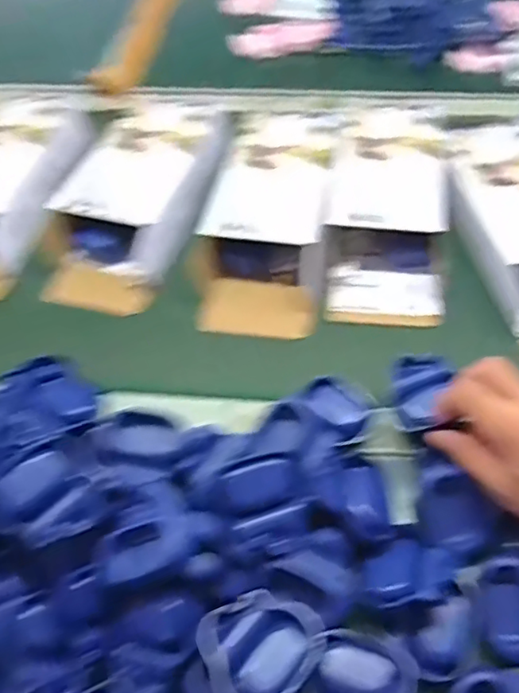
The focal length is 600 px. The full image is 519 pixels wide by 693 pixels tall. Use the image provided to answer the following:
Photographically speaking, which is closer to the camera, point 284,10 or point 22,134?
point 22,134

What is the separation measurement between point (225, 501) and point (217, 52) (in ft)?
2.091

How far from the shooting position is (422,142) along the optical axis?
587 millimetres

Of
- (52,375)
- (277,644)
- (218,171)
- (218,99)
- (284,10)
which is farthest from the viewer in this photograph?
(284,10)

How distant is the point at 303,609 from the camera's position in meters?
0.359

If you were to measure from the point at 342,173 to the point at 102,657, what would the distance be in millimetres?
441

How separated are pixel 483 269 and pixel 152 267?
11.67 inches

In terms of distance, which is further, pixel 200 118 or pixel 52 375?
pixel 200 118

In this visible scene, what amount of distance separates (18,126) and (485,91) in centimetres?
53.3

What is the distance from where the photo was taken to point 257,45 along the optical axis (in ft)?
2.633

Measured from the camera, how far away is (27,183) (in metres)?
0.586

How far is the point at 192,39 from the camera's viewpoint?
821mm

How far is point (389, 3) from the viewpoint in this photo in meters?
0.788

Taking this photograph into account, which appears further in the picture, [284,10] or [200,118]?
[284,10]

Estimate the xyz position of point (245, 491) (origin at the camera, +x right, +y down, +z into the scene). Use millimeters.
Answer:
(-9, 93, 383)

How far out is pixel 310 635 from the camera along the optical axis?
0.349 m

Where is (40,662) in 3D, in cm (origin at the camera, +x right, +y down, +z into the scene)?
(-13.1, 18.9, 36.0)

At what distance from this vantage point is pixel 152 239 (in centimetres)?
55.5

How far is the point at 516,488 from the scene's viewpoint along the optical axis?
357 mm

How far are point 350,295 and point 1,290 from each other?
1.037 feet

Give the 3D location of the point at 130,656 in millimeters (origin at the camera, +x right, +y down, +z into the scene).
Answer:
(-77, 186, 359)

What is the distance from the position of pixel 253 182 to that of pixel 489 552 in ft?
1.245

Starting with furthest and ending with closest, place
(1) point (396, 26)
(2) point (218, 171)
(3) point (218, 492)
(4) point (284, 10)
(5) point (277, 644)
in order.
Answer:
(4) point (284, 10), (1) point (396, 26), (2) point (218, 171), (3) point (218, 492), (5) point (277, 644)
